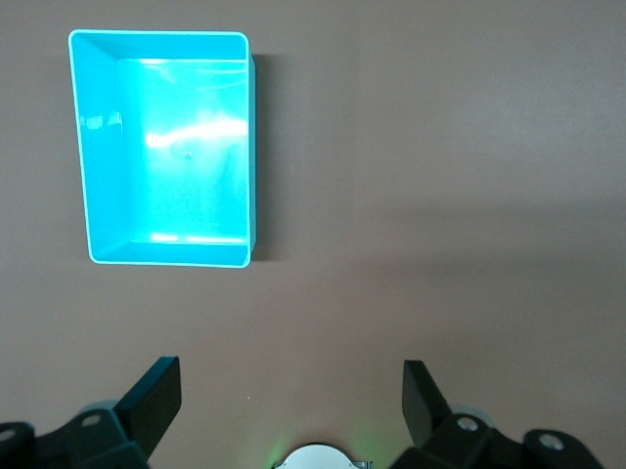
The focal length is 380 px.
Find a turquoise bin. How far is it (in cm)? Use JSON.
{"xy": [163, 100], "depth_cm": 60.6}
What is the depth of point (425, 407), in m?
0.117
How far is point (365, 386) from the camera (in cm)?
69.7
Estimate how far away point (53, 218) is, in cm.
64.6
